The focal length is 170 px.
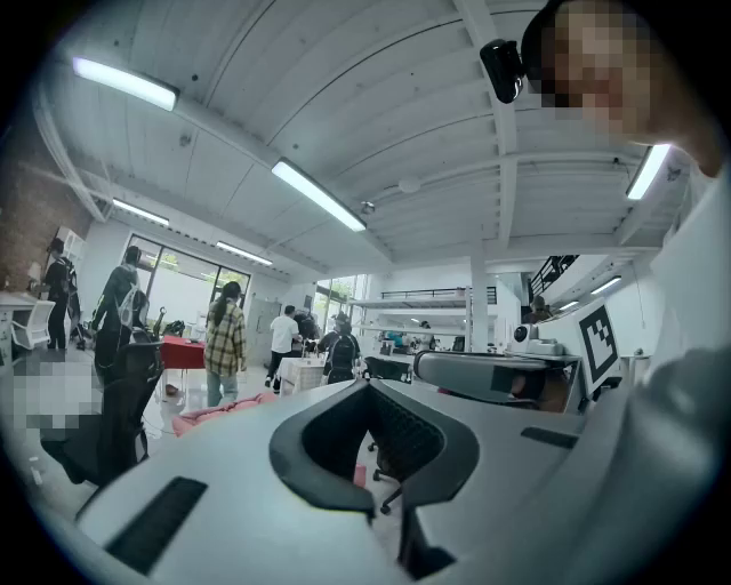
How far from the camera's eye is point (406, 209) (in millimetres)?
2131

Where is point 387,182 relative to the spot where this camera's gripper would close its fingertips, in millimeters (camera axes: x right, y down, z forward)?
(242, -1288, 1605)

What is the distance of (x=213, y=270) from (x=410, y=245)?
512.7 centimetres

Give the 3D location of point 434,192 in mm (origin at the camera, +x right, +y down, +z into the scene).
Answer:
(805, -1172, 1760)

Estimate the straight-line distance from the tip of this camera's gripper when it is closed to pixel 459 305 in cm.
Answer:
272.7

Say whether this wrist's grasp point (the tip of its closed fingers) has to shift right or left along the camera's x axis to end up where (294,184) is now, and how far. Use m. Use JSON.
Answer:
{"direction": "left", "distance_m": 0.673}

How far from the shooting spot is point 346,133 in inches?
46.71

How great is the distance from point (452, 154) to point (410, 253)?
6.695 ft

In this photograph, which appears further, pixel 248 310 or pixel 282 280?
pixel 282 280

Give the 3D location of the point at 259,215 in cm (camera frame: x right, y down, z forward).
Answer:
(-172.1, -127.6, 242.7)

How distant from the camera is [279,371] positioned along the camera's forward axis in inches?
100.22

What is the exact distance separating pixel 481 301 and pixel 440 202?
4.924 ft

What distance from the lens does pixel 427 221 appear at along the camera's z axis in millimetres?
2289

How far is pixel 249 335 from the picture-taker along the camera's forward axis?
4097 mm

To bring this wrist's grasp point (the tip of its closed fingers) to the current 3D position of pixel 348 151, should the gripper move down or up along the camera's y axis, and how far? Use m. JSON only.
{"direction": "up", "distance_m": 1.413}

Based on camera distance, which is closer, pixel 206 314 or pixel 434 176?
pixel 434 176

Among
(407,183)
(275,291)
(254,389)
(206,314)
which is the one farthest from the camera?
(275,291)

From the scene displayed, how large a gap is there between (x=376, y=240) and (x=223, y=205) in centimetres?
260.6

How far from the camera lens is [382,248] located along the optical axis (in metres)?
3.000

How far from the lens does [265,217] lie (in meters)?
2.486

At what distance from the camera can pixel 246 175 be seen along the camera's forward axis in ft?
5.295

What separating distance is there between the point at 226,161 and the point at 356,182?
156.5cm

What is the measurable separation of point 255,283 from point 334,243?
10.115ft

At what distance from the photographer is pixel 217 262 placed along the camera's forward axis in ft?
12.837

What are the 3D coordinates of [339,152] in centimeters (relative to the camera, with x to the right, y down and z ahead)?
(-24.6, -136.6, 139.1)

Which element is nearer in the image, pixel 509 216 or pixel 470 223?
pixel 509 216

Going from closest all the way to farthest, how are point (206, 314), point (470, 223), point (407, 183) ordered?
point (407, 183) → point (470, 223) → point (206, 314)
